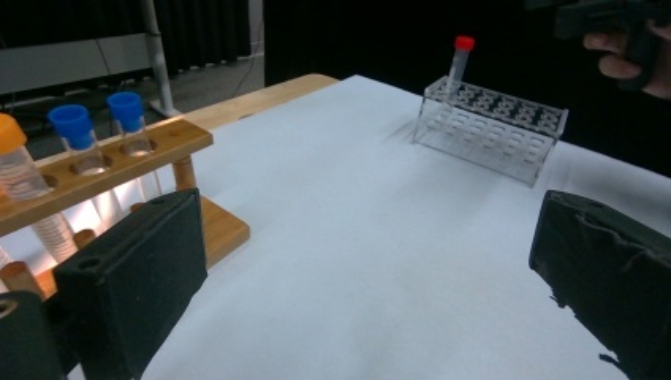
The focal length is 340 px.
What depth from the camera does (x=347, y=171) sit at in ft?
1.26

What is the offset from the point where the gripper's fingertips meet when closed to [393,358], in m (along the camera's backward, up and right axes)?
(-0.102, -0.098, 0.027)

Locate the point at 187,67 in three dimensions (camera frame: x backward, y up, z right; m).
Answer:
(-2.260, 0.815, -0.977)

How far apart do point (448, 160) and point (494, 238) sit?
0.442ft

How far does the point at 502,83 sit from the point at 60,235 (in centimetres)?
93.4

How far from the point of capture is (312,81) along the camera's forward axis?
66.2 cm

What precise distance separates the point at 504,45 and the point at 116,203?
35.21 inches

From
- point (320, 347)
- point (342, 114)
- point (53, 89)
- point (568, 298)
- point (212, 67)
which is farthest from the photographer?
point (212, 67)

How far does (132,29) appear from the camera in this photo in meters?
1.88

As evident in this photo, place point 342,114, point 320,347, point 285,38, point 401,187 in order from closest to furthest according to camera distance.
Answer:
point 320,347 < point 401,187 < point 342,114 < point 285,38

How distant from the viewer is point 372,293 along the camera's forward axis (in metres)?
0.25

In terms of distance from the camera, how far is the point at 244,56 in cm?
257.4

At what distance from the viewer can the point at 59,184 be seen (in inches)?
7.36

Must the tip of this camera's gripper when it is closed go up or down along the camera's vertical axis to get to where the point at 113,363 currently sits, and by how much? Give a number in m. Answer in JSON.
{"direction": "down", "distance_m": 0.023}

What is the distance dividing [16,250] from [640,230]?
13.69 inches

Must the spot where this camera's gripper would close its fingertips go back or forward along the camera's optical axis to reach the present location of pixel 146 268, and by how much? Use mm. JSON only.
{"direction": "back", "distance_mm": 47}

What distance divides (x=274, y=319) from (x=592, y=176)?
0.43 meters

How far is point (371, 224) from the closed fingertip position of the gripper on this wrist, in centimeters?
20.6

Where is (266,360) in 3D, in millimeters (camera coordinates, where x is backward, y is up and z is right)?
(-206, -102, -41)

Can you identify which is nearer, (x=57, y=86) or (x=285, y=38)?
(x=285, y=38)

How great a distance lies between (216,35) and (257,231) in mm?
2385

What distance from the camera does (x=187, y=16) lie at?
2.10m

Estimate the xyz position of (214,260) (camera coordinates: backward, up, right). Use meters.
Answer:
(-0.257, -0.052, -0.091)

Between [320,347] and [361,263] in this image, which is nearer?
[320,347]

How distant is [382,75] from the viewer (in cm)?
119.2

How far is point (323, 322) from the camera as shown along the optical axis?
231 millimetres

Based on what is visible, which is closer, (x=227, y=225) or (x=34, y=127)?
(x=227, y=225)
